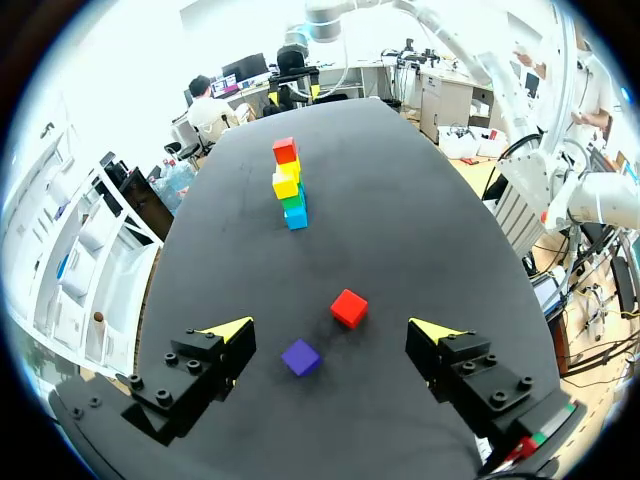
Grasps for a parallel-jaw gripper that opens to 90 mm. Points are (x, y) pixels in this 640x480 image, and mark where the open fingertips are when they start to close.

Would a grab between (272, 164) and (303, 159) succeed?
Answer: Yes

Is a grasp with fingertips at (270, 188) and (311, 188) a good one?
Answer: Yes

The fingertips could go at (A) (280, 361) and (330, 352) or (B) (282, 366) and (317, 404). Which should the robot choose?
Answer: A

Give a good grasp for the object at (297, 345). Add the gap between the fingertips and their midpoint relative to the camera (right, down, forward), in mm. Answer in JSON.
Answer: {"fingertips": [[290, 343], [321, 375]], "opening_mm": 53, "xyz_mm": [-28, 130, 214]}

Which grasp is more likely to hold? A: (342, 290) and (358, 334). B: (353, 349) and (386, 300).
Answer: A

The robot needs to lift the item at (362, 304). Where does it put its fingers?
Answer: [[332, 300], [368, 324]]

